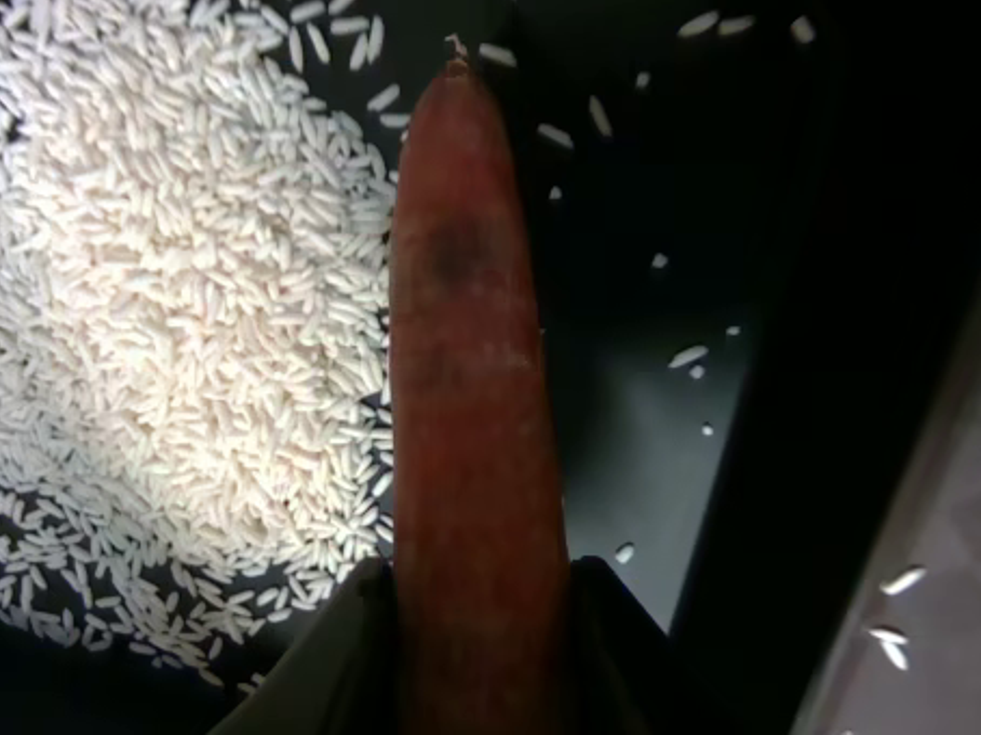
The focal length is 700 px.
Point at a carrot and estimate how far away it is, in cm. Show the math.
Location: (478, 493)
Endpoints: (396, 399), (545, 395)
Size in pixels = sqrt((545 - 396)^2 + (399 - 395)^2) = 149 px
Physical size ≈ 1.8 cm
Distance = focal length * physical size / size in pixels = 700 * 1.8 / 149 = 8.5 cm
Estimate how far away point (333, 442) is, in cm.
13.8
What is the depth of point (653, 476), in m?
0.128
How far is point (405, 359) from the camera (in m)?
0.087
